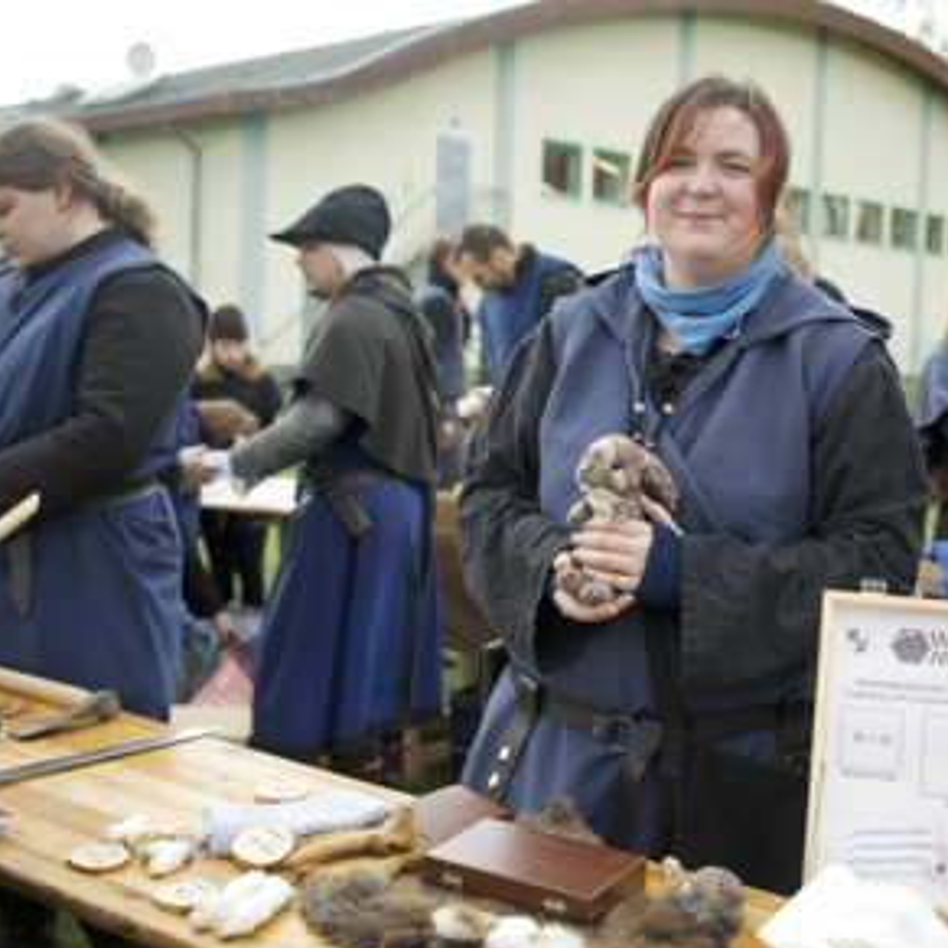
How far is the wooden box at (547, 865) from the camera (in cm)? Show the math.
Endpoints: (439, 844), (631, 895)
Real span ~ 23.1 cm
Apparent span = sqrt((631 - 439)**2 + (895 - 844)**2) = 199 px
Focal length ~ 1090 px
Depth = focal length * real span / apparent span = 1090 * 23.1 / 199 = 126.5 cm
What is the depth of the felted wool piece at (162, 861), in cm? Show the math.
Endpoints: (138, 853), (191, 853)
Real span ~ 7.1 cm
Apparent span = 191 - 138 = 53 px
Depth = focal length * real span / apparent span = 1090 * 7.1 / 53 = 146.0 cm
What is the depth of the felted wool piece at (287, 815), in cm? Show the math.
Endpoints: (193, 831), (392, 811)
Real span ~ 28.0 cm
Apparent span = sqrt((392 - 193)**2 + (831 - 811)**2) = 200 px
Depth = focal length * real span / apparent span = 1090 * 28.0 / 200 = 152.6 cm
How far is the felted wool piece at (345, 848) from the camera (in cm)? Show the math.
Endpoints: (292, 878), (419, 833)
Real span ~ 17.6 cm
Apparent span = sqrt((419 - 292)**2 + (878 - 833)**2) = 135 px
Depth = focal length * real span / apparent span = 1090 * 17.6 / 135 = 142.1 cm
